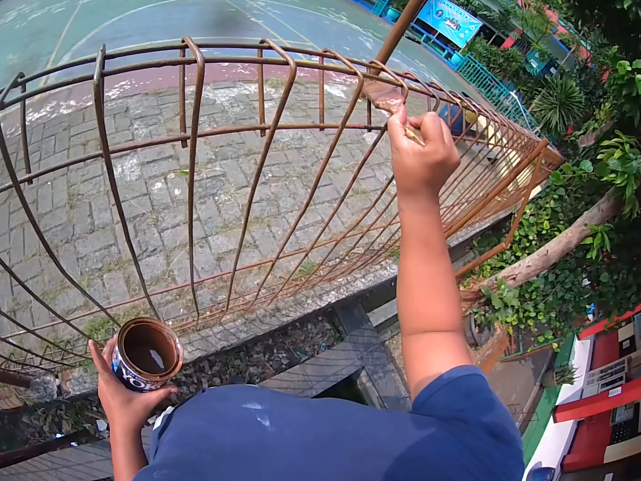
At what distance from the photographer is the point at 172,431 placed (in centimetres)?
26.2

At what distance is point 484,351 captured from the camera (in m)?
2.584

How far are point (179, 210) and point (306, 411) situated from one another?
1190 millimetres

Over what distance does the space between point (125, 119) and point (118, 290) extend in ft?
3.645

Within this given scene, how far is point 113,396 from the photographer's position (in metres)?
0.259

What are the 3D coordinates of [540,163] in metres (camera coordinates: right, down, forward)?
(1.185, -0.426, 1.113)

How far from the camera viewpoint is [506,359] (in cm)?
340.2

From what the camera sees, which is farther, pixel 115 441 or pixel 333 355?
pixel 333 355

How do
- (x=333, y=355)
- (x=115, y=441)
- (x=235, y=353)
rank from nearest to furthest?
(x=115, y=441) < (x=235, y=353) < (x=333, y=355)

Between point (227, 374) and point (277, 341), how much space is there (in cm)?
35.9

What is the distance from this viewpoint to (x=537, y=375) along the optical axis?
3820mm

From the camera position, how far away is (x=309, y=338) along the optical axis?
1626 millimetres

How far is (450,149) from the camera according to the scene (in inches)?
11.03

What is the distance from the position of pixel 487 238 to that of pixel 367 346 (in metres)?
2.580

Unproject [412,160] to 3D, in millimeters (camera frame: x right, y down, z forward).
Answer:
(106, -91, 297)

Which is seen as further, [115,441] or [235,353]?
[235,353]

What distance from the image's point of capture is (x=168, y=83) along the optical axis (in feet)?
5.032

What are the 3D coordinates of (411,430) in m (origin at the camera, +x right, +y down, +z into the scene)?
(0.091, 0.178, 0.211)

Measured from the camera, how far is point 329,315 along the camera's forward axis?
1.722 metres

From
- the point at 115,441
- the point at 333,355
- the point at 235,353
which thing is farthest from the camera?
the point at 333,355

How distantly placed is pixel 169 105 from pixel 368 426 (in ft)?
6.431

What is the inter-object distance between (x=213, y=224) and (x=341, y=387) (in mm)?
1365
